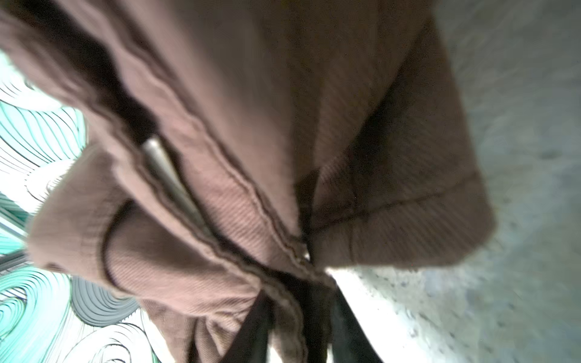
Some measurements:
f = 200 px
- how far away is the spot at pixel (151, 349) from the camera in this shot
[1] 0.550 m [2] 0.288 m
- [1] 0.550 m
- I want to know how far the spot at pixel (83, 34) is from the camera.
[1] 0.078 m [2] 0.048 m
- [2] 0.048 m
- is the spot at pixel (96, 272) nearer to camera compared to the spot at pixel (535, 66)
[1] Yes [2] No
- [2] No
